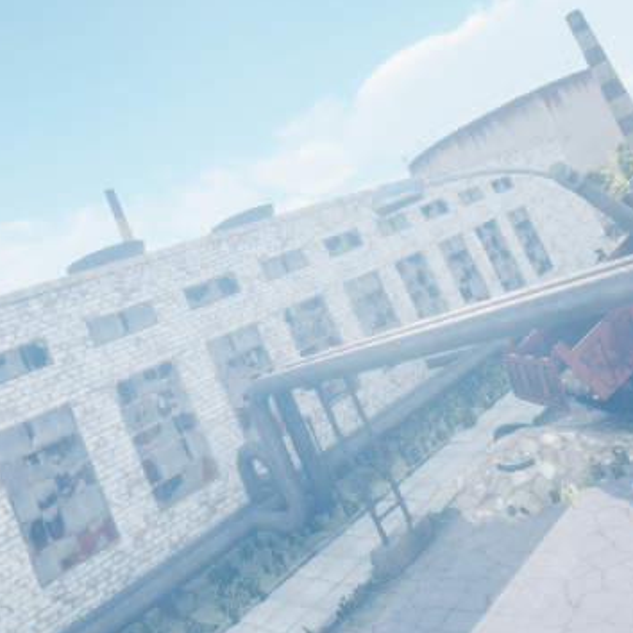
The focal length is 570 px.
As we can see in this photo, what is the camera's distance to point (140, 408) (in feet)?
131

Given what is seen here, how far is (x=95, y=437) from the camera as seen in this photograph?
20.7 m

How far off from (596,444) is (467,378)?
12735 mm

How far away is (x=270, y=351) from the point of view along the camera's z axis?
26.5 m

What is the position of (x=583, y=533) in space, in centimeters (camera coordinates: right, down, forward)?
(555, 448, 1342)

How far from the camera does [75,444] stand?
123 feet

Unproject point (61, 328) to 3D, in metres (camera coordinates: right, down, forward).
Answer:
(-9.59, 0.40, 20.75)

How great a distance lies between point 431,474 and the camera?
65.8 feet

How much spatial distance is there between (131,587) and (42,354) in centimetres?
2434

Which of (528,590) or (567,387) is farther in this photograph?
(567,387)

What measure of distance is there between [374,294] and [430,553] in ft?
143

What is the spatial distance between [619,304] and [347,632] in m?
8.98

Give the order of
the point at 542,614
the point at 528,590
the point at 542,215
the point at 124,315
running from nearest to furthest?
1. the point at 542,614
2. the point at 528,590
3. the point at 124,315
4. the point at 542,215

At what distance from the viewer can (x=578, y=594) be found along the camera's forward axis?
1163 cm

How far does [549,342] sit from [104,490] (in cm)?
1589

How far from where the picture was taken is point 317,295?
29.3 m

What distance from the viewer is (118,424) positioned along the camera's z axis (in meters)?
21.3

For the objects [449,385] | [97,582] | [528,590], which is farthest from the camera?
[449,385]

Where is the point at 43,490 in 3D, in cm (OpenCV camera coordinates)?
(-1191, 747, 2475)

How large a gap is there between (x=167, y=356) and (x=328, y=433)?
862 centimetres

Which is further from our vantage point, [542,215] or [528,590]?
[542,215]

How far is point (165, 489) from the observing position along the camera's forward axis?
2587cm

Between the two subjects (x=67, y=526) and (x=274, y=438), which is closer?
(x=274, y=438)
